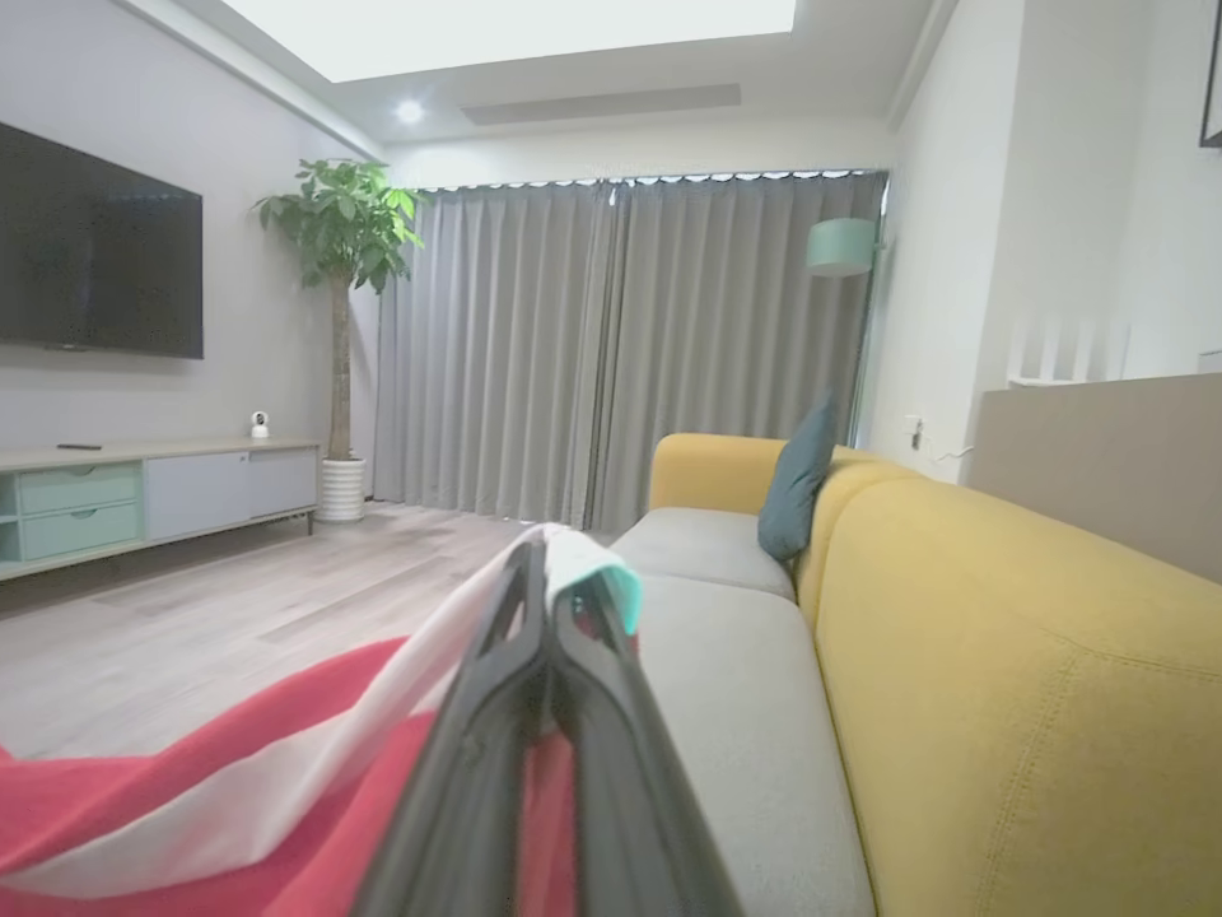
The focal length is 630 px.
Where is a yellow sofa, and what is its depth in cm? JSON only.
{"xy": [1015, 687], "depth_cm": 49.0}
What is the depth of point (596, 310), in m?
3.810
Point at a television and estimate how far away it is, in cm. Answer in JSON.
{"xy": [21, 236], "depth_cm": 209.8}
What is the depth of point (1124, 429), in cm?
90.5
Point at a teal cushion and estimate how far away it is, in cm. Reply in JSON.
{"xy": [800, 476], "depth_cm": 176.7}
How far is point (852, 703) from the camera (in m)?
0.943
